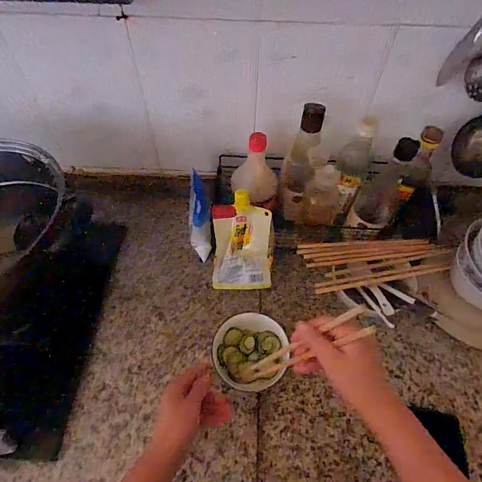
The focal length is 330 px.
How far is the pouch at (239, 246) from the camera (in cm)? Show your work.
Opposite edges: (243, 189), (243, 289)
Physical size ≈ 17.8 cm
Size in the image = 289 - 189 = 100 px
Depth = focal length · physical size / size in the image = 330 · 17.8 / 100 = 58.7 cm
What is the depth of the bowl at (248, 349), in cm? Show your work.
Opposite edges: (250, 312), (250, 392)
Physical size ≈ 12.9 cm
Size in the image = 392 - 312 = 80 px
Depth = focal length · physical size / size in the image = 330 · 12.9 / 80 = 53.2 cm
